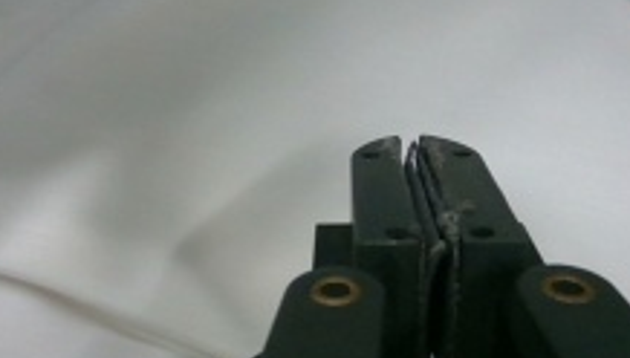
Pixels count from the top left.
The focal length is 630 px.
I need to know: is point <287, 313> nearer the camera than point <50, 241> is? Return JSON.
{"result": true}
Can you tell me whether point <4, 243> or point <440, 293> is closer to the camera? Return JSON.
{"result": "point <440, 293>"}
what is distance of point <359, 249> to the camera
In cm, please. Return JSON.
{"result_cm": 8.0}
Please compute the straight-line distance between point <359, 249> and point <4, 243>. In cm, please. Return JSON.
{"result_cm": 19.1}
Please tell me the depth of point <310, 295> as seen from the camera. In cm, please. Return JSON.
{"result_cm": 7.3}
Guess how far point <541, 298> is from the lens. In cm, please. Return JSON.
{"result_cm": 6.9}
